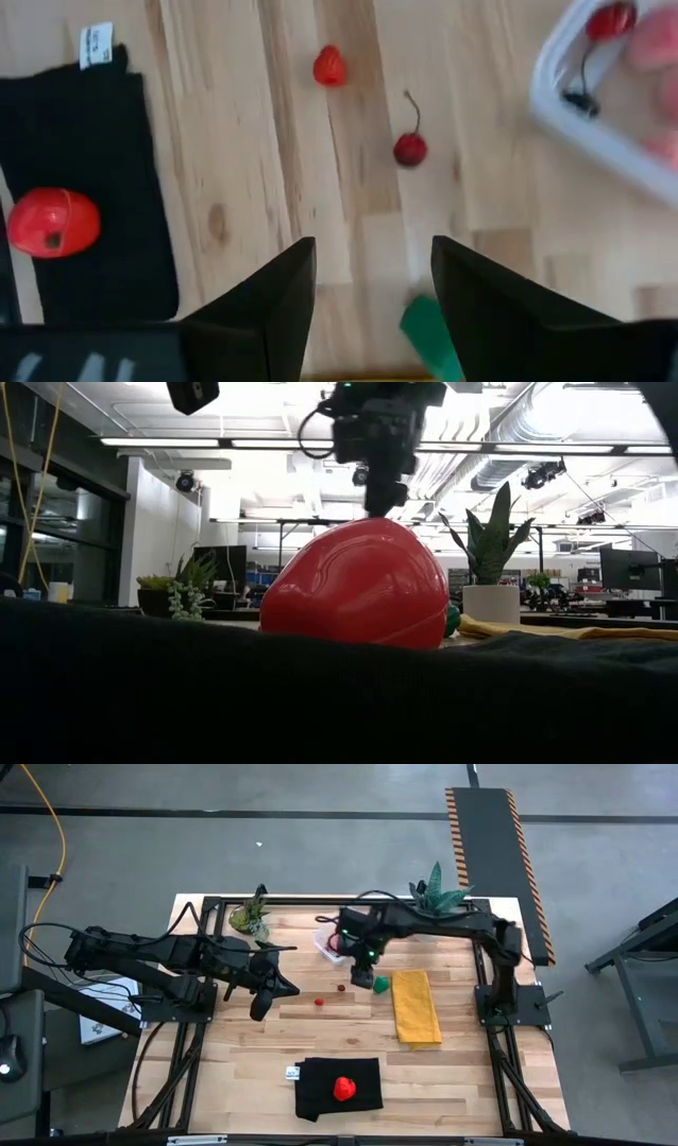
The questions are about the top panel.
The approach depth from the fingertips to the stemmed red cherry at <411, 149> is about 5.0 in.
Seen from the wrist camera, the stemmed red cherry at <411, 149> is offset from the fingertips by 1.3 in right.
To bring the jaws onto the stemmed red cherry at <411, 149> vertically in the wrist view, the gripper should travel 0.1 in up.
